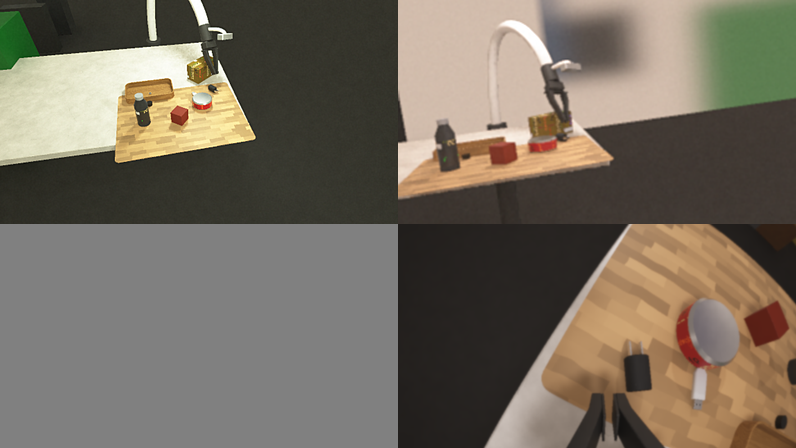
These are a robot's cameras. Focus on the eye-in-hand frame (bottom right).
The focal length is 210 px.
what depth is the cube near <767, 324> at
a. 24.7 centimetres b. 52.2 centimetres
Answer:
a. 24.7 centimetres
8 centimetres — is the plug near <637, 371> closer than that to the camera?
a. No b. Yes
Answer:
a. No
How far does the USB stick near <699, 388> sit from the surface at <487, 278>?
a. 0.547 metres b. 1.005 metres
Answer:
b. 1.005 metres
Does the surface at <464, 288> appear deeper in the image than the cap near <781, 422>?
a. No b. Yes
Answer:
b. Yes
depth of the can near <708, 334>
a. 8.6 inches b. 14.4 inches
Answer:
a. 8.6 inches
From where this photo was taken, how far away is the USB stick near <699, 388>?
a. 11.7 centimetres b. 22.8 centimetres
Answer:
b. 22.8 centimetres
